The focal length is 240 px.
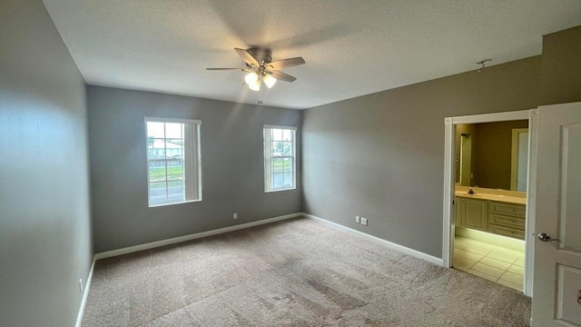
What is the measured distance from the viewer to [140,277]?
10.0ft

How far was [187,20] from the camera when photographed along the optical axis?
5.92 feet

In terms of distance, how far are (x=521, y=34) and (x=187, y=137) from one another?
463 centimetres

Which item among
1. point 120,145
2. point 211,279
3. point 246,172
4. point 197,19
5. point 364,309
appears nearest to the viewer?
point 197,19

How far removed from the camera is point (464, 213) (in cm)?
419

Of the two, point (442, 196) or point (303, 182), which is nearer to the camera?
point (442, 196)

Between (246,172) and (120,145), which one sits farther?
(246,172)

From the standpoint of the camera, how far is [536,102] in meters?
2.54

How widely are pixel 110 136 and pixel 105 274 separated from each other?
1.98m

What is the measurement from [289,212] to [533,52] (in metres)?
4.77

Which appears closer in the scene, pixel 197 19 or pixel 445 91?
pixel 197 19

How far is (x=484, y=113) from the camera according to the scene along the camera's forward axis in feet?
9.54

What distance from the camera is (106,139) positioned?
3.62 meters

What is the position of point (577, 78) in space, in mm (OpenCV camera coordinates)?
(2382, -704, 1964)

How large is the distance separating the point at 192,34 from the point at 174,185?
3.02m

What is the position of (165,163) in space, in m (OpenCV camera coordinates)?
(-2.22, 0.01, 4.22)

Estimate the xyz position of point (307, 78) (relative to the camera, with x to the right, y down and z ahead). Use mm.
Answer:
(235, -1189, 3316)

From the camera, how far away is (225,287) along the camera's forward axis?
284 centimetres

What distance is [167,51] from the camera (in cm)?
237

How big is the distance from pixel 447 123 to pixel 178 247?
4.55 metres

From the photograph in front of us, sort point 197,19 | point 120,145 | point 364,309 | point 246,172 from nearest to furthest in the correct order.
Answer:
point 197,19 → point 364,309 → point 120,145 → point 246,172

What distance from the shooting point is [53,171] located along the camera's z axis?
1736mm

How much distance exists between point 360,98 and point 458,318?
3.45 meters
